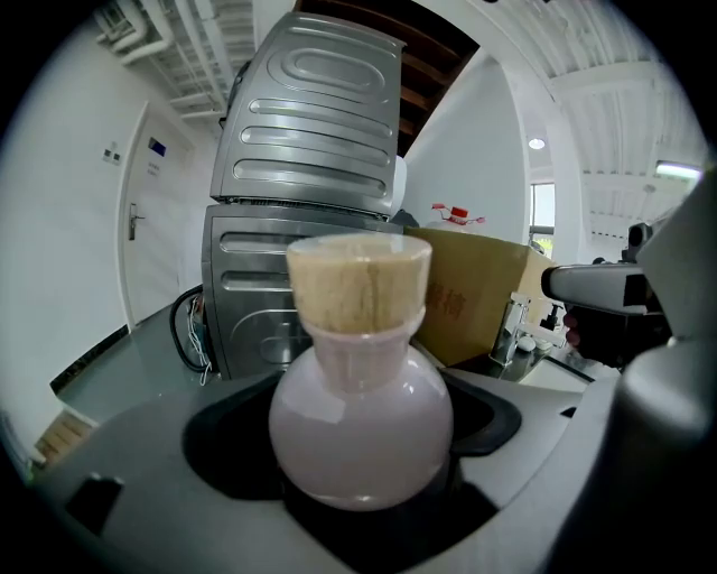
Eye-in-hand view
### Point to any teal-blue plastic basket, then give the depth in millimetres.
Not visible.

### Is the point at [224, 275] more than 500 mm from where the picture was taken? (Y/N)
N.

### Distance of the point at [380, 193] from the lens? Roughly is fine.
Around 425 mm.

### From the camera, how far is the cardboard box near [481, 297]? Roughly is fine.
Around 421 mm.

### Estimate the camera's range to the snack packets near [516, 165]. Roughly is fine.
No snack packets in view.

